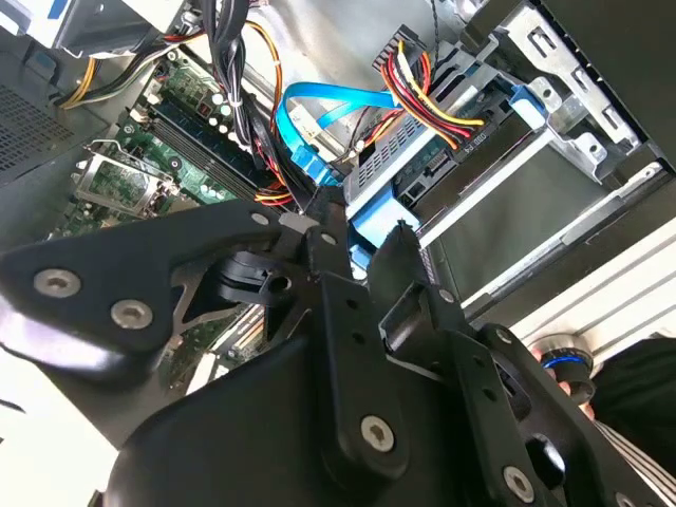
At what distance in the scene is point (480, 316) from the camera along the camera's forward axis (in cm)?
22.5

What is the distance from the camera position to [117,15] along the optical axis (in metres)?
0.21

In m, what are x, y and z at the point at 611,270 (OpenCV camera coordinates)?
(0.274, 0.019, 0.414)

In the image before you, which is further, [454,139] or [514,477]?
[454,139]

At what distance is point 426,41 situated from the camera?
311 mm

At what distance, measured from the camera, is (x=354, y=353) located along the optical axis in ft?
0.25

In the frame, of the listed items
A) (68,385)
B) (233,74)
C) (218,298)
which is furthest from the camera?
(233,74)

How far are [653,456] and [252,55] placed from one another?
0.88 meters

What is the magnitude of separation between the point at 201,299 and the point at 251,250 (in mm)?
17

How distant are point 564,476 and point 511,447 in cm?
2.4

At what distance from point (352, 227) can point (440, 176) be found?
5.3 centimetres

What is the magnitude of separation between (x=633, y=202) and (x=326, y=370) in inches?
7.31

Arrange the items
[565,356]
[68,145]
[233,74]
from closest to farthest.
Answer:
[233,74]
[68,145]
[565,356]

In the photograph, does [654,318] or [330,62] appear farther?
[654,318]

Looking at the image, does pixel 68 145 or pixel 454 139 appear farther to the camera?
pixel 68 145

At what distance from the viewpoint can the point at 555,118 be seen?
0.19 meters

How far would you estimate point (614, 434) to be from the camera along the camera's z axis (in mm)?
704

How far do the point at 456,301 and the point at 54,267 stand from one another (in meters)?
0.10

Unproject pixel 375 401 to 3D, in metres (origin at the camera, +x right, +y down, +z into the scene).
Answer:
(0.006, 0.025, 0.068)

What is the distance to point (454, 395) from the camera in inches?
3.26

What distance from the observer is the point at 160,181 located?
356 millimetres

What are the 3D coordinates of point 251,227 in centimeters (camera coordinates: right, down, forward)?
(-2.1, -0.6, 10.5)

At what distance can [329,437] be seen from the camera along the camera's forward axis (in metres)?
0.06
